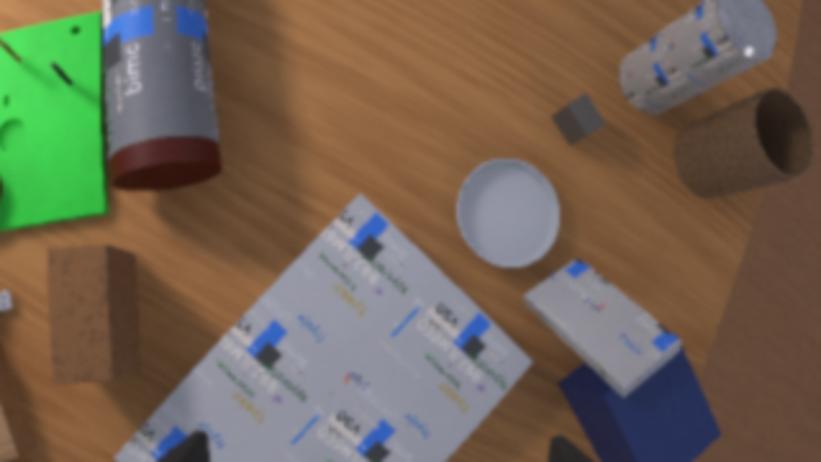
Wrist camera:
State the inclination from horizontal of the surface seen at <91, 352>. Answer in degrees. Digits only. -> 0
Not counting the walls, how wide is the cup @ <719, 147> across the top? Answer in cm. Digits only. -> 6.2
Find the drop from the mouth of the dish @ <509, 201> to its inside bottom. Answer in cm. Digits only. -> 0.9
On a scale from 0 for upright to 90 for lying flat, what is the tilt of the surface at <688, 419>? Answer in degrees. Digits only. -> 90
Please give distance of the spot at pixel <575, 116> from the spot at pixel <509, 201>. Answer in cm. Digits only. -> 7.6
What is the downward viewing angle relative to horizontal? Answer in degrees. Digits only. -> 76
